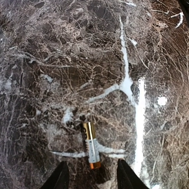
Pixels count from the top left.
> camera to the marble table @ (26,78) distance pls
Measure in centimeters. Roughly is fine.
14 cm
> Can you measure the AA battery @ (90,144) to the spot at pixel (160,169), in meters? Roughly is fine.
0.08 m
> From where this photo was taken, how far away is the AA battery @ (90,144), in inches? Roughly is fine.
5 in
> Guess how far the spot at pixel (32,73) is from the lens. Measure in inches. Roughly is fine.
5 in
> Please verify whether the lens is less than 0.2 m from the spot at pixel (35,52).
yep
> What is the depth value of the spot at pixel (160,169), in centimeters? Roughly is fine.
12 cm
